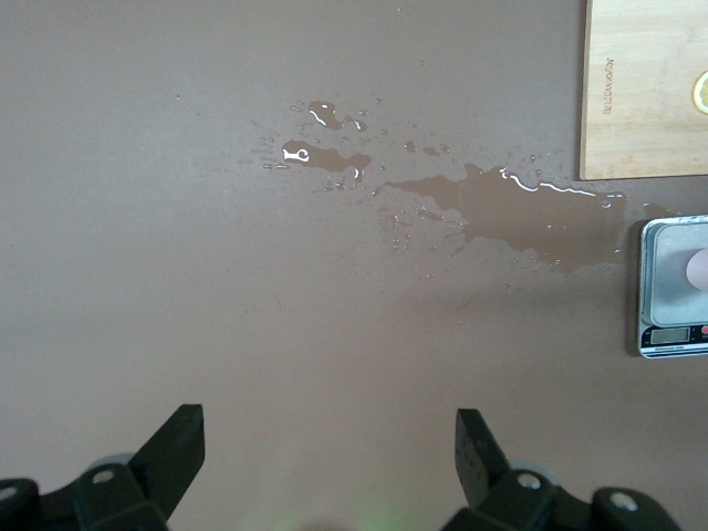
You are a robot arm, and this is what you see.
Compared with the spot at pixel column 66, row 350, is the spot at pixel column 196, row 464 closer to the camera? (Y/N)
Y

I want to know how far the spot at pixel column 236, row 250 is from the camera.
61.5 cm

Compare the spot at pixel column 453, row 439 with the spot at pixel column 647, row 104: which one is closer to the camera?
the spot at pixel column 647, row 104

